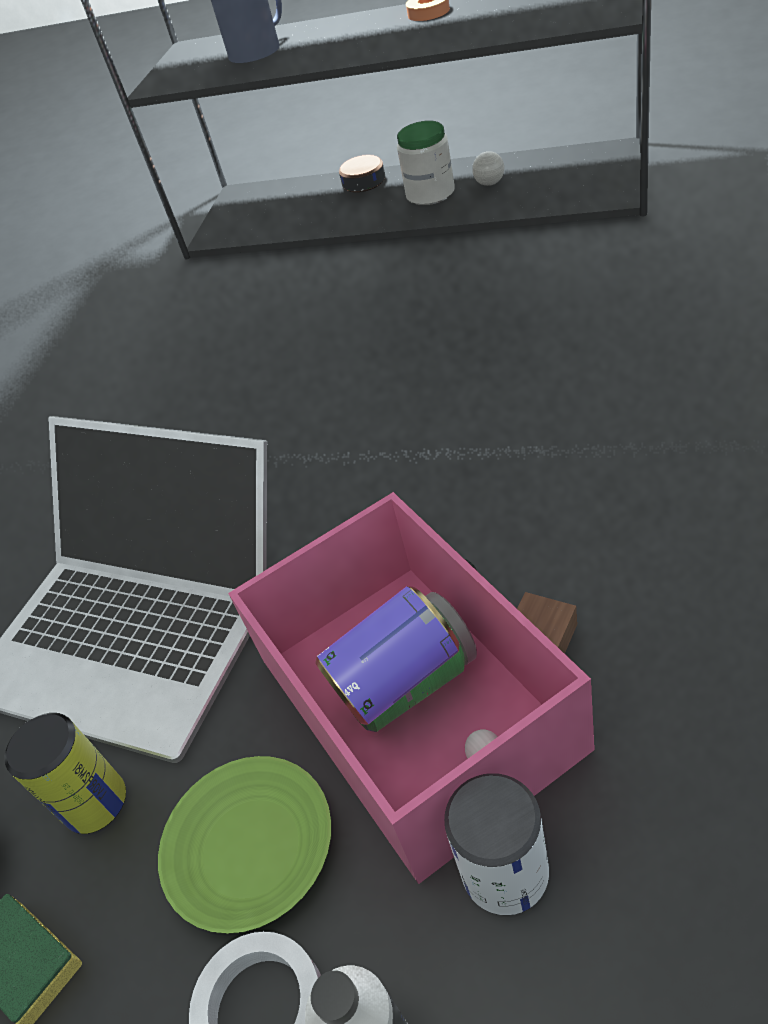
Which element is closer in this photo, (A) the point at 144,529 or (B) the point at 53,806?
(B) the point at 53,806

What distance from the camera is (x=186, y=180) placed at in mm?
1874

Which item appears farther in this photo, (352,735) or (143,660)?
(143,660)

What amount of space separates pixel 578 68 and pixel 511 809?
1.717 metres

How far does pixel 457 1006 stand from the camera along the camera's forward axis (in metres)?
0.681

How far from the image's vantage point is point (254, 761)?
840 millimetres

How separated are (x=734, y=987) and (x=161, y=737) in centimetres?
56.0

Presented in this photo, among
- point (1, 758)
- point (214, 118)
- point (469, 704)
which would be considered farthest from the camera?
point (214, 118)

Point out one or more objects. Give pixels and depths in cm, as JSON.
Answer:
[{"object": "can", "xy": [65, 773], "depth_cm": 77.6}]

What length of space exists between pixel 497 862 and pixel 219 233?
1330mm

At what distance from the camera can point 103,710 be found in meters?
0.930

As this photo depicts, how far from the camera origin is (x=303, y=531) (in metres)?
1.073

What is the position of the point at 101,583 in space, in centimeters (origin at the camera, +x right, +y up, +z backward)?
(-34.4, -8.7, -106.2)

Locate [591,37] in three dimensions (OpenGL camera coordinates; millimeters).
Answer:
(295, 675, -1240)

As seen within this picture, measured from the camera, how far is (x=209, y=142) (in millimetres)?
1718

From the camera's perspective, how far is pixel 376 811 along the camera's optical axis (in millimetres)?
727

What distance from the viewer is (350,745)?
853 millimetres

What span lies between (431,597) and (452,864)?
24.4cm
